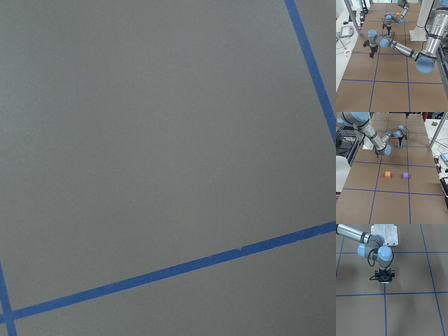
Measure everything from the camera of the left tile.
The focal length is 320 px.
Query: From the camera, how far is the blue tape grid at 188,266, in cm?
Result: 35.4 centimetres or so.
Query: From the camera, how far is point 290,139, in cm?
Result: 35.1 centimetres or so.
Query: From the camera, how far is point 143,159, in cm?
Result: 36.8 centimetres or so.
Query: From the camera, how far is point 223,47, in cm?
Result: 36.8 centimetres or so.
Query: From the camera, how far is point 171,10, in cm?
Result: 37.8 centimetres or so.
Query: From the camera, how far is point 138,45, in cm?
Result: 37.9 centimetres or so.
